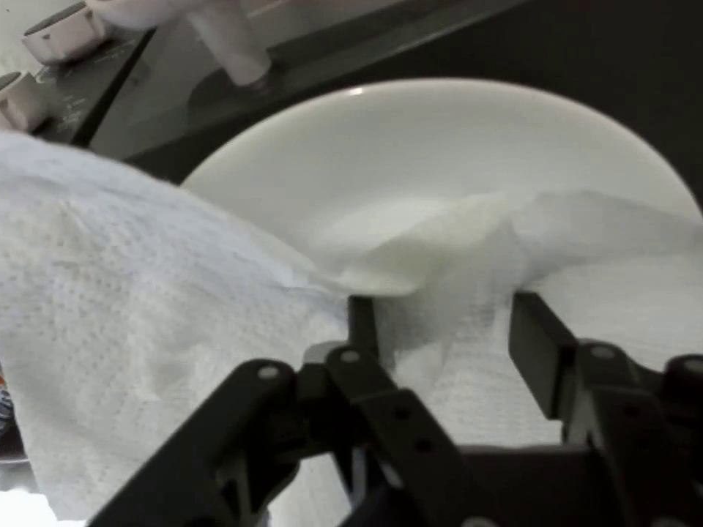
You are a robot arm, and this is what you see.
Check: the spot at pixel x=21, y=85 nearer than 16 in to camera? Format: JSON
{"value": true}
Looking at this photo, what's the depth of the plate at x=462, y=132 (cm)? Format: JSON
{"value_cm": 12.6}
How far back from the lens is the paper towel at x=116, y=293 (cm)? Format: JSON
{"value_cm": 15.2}
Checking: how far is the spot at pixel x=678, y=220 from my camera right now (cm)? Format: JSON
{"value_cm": 13.6}
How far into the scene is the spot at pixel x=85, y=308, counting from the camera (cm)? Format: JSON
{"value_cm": 15.2}
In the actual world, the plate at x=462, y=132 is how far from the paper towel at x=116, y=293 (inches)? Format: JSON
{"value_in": 4.1}
